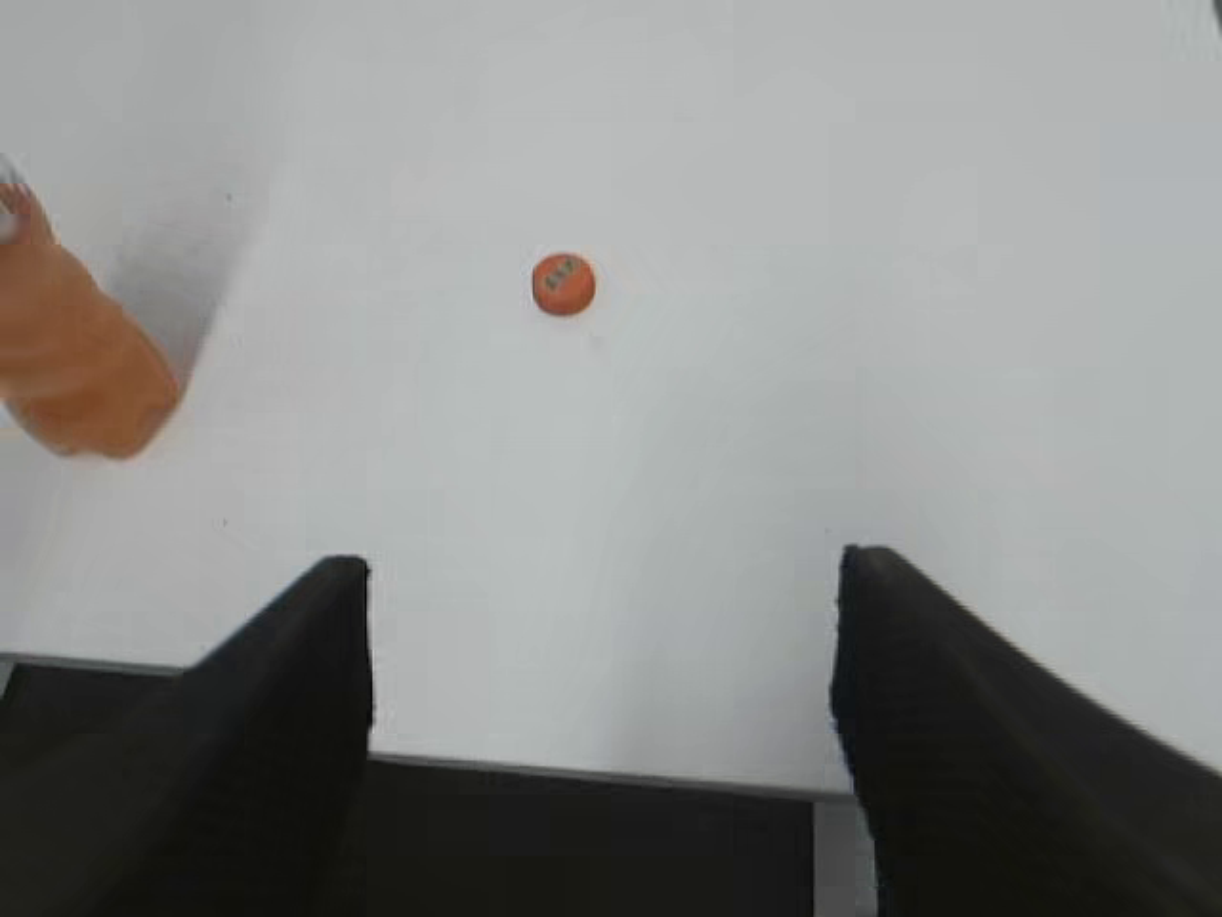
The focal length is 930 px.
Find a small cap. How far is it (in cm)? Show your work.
Location: (562, 276)
Edge pixels: (533, 285), (594, 285)
Span in pixels = 594 - 533 = 61 px
Real span ≈ 2.7 cm
Distance from the camera = focal length · real span / span in pixels = 930 · 2.7 / 61 = 41.2 cm
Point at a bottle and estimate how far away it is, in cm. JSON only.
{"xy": [86, 383], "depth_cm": 36.9}
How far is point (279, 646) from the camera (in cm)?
9.3
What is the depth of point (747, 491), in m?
0.372
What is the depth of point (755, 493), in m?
0.372
